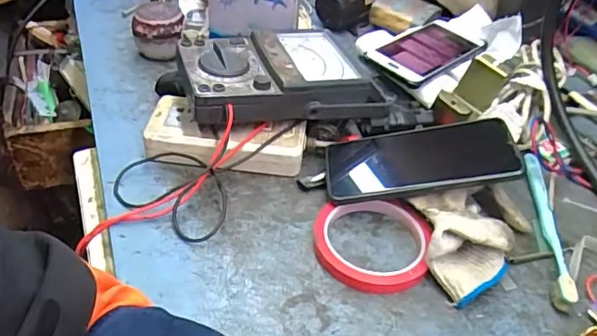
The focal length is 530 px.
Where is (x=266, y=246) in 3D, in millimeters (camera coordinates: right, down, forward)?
(-27, 66, 441)

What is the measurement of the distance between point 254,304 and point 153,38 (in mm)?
367

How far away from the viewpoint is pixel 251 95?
467mm

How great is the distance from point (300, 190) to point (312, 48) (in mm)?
155

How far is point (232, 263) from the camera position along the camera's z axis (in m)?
0.424

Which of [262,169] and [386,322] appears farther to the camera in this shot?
[262,169]

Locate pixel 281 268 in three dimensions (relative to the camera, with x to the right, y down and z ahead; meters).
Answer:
(-0.014, 0.081, 0.423)

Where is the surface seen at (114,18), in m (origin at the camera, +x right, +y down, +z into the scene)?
(-0.248, -0.201, 0.711)

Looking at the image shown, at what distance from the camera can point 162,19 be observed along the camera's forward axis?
0.622m

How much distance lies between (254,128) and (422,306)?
0.219m

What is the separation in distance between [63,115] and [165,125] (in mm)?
270

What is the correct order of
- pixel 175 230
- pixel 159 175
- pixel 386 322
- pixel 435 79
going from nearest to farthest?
pixel 386 322, pixel 175 230, pixel 159 175, pixel 435 79

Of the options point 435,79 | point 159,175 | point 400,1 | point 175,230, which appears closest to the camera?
point 175,230

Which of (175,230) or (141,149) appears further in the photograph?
(141,149)

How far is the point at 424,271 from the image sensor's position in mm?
418

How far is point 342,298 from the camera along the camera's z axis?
15.98 inches

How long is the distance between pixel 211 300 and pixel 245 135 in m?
0.165

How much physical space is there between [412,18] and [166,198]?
1.342ft

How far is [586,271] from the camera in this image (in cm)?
44.1

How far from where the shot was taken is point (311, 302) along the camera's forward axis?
0.402 meters

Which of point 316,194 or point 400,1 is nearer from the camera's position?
point 316,194

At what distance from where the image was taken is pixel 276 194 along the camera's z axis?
0.490m

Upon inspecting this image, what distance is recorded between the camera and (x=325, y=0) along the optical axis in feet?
2.333
